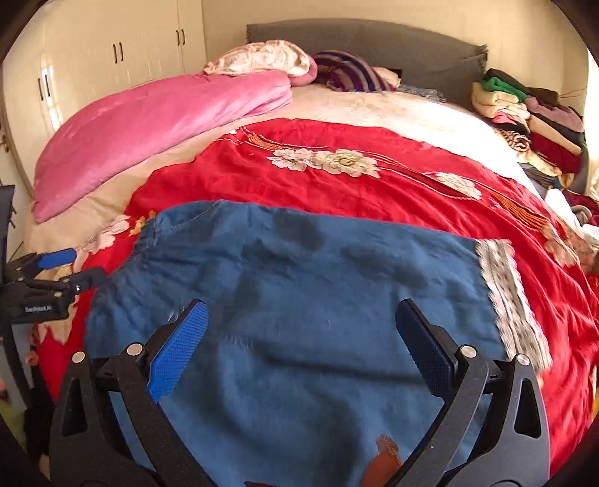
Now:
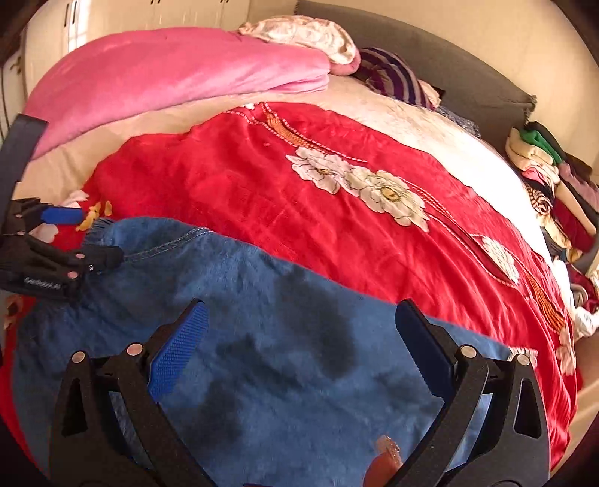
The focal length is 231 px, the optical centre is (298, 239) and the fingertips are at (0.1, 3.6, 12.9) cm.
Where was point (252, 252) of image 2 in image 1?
[253, 206]
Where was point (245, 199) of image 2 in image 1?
[244, 185]
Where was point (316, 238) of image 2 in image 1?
[292, 194]
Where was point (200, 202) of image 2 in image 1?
[217, 192]
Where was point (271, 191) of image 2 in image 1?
[260, 177]
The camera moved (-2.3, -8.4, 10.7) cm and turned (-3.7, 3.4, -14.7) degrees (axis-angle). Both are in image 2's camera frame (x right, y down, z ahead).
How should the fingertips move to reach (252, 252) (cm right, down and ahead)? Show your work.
In image 1: (253, 206)
Lens distortion: small
With the camera's turn undone = (253, 206) rotated by (3.7, -3.4, 14.7) degrees = (250, 178)
Disparity in y = 178 − 252 = -74 px
Pixels from centre = 178 − 239 = -61 px
Depth = (focal length × move down − pixels from centre × move ahead) / disparity = (231 × (-8.4) − (-61) × 10.7) / (-74) = (-1940.4 − (-652.7)) / (-74) = -1287.7 / (-74) = 17.4 cm
Right of the camera = (x − centre x) × depth / focal length = (252 − 298) × 17.4 / 231 = -3.5 cm
Down from the camera = (y − centre y) × depth / focal length = (252 − 239) × 17.4 / 231 = 1.0 cm
Offset = (right, down, depth) − fingertips = (-3.5, 1.0, 17.4) − (0.1, 3.6, 12.9) = (-3.6, -2.6, 4.5) cm
Between the fingers? no
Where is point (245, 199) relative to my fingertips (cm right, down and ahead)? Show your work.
In image 1: (244, 185)
Lens distortion: too large to triangulate
Depth ≈ 21.2 cm
Right of the camera ≈ -5.1 cm
Down from the camera ≈ -3.8 cm
Offset = (right, down, depth) − fingertips = (-5.1, -3.8, 21.2) − (0.1, 3.6, 12.9) = (-5.2, -7.4, 8.3) cm
Between the fingers? no
